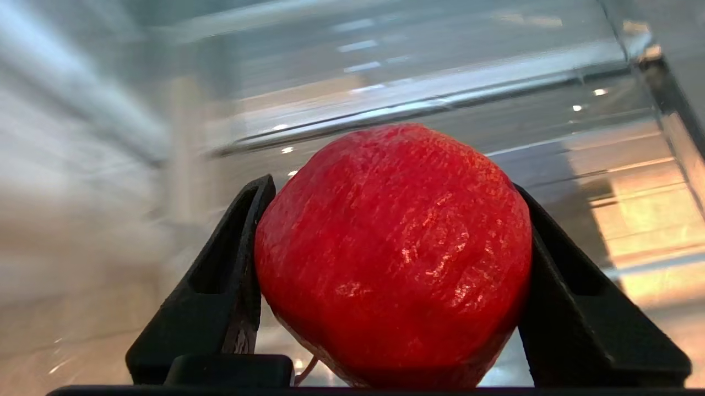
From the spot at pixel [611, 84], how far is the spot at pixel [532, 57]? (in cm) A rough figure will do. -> Approximately 11 cm.
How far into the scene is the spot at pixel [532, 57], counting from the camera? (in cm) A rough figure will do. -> Approximately 37 cm.
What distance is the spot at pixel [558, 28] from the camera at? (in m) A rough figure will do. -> Approximately 0.37 m.
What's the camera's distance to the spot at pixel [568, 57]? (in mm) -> Approximately 377 mm.
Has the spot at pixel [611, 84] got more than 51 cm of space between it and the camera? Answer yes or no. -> No.
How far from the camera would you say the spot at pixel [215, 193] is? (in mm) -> Approximately 381 mm.
